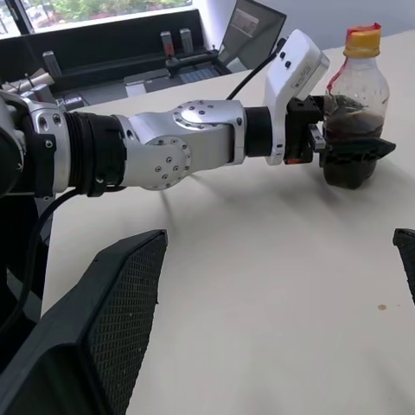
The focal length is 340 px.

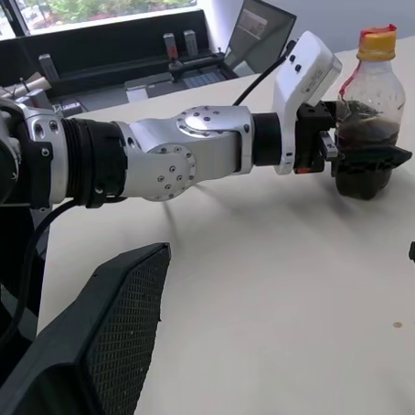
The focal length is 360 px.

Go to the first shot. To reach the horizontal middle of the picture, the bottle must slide left.
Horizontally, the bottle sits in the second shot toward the right.
